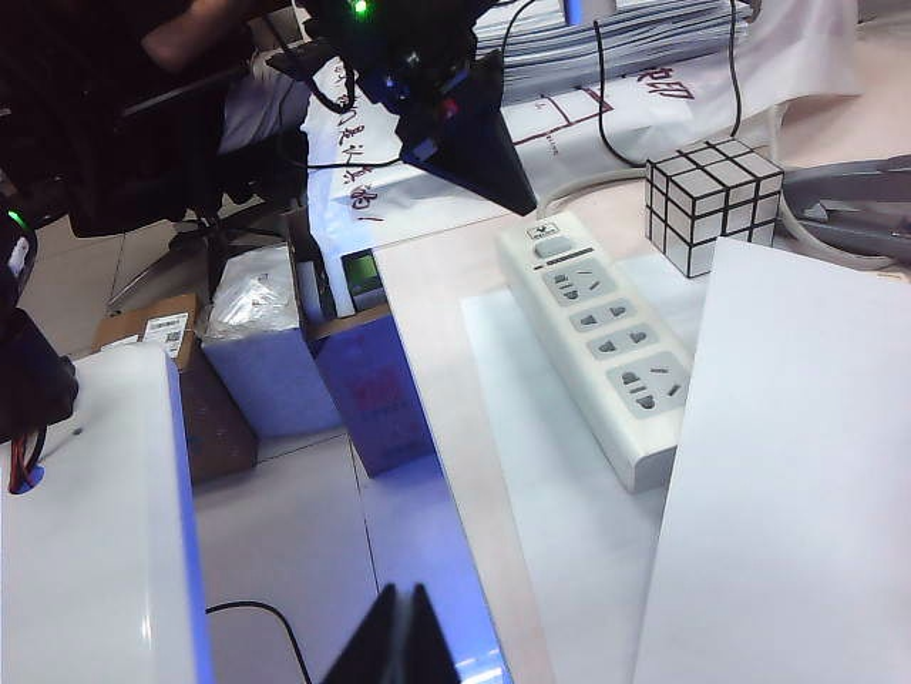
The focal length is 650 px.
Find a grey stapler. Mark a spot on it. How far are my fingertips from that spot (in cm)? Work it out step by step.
Where the fingertips would meet: at (403, 592), depth ≈ 9.6 cm
Grey stapler: at (851, 205), depth ≈ 38.4 cm
Ahead = object depth - fingertip depth = 38.4 - 9.6 = 28.8 cm
Right of the fingertips ≈ 23.8 cm
Down from the fingertips ≈ -11.6 cm
Straight-line distance = sqrt(ahead^2 + right^2 + down^2) = sqrt(28.8^2 + 23.8^2 + (-11.6)^2) = 39.1 cm
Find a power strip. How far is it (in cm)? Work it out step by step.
Position in the image: (621, 362)
Edge pixels: (559, 372), (658, 315)
Size in pixels = sqrt((658 - 559)^2 + (372 - 315)^2) = 114 px
Actual size ≈ 5.8 cm
Depth = focal length * actual size / size in pixels = 650 * 5.8 / 114 = 33.1 cm
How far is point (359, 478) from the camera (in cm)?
128.9
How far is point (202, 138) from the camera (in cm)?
139.2
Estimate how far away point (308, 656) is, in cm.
105.0
